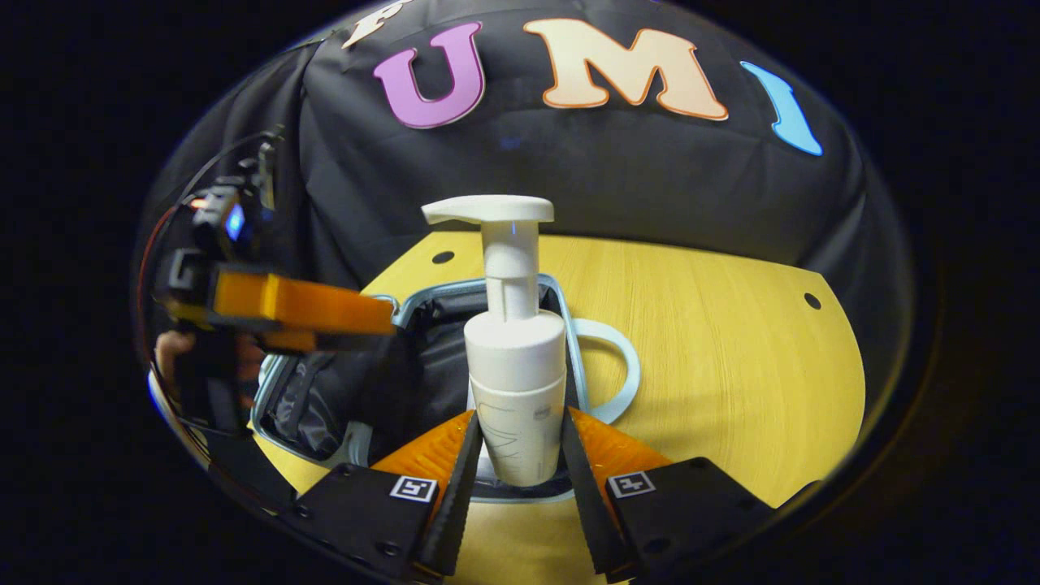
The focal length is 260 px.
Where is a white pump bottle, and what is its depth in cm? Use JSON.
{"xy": [516, 366], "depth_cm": 9.5}
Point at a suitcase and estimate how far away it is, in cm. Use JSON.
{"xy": [455, 290], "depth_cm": 39.2}
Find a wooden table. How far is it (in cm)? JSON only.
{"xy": [715, 342], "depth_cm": 31.0}
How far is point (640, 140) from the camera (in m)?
0.366
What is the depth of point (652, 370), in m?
0.302
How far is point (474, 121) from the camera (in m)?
0.423
